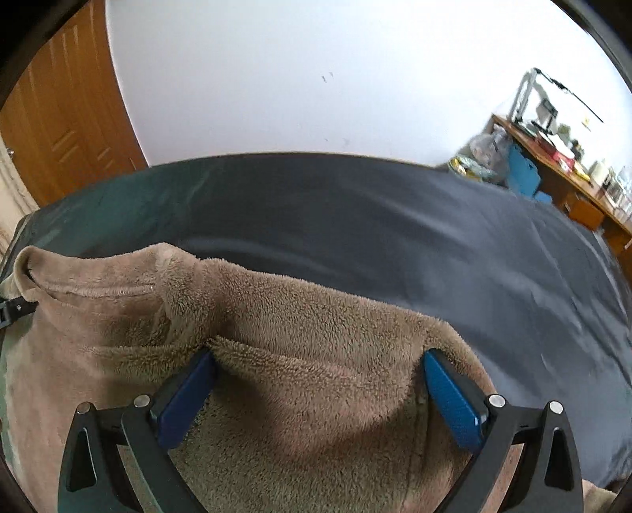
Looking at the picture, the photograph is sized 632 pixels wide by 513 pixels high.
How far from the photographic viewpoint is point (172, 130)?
1044 millimetres

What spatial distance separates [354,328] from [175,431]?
0.264 ft

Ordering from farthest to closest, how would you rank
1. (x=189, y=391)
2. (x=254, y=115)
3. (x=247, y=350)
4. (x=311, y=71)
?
1. (x=254, y=115)
2. (x=311, y=71)
3. (x=247, y=350)
4. (x=189, y=391)

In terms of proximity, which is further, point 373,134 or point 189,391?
point 373,134

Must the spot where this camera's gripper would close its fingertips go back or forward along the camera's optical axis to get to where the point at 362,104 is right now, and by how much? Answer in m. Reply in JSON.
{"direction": "forward", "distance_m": 0.839}

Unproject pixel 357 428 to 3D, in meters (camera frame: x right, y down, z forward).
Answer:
(0.017, 0.065, 0.086)

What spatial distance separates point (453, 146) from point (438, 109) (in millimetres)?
261

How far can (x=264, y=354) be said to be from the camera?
9.7cm

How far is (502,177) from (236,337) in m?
1.409

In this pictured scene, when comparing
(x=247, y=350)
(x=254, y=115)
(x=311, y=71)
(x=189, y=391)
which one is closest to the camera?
(x=189, y=391)

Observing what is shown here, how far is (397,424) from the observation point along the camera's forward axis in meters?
0.087

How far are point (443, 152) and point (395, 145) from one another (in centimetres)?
30.3

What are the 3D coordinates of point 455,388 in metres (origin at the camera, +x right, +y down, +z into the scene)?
(0.050, 0.042, 0.071)

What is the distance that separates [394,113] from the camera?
991 mm

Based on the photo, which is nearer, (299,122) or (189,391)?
(189,391)

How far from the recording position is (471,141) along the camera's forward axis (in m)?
1.018

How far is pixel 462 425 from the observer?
6.1 centimetres

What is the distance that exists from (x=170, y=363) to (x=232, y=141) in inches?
53.67

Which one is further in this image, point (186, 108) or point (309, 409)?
point (186, 108)

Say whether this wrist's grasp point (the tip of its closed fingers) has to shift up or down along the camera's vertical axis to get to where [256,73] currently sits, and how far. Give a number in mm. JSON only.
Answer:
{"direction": "up", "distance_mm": 972}

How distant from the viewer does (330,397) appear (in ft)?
0.296

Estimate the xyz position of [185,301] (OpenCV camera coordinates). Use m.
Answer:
(-0.059, 0.013, 0.098)

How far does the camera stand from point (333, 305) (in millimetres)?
103

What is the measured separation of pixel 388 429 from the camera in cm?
8.6

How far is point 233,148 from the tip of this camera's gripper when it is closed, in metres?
1.371

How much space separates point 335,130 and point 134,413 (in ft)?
4.319

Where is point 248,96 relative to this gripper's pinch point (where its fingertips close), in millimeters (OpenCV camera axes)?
(-336, -902, 803)
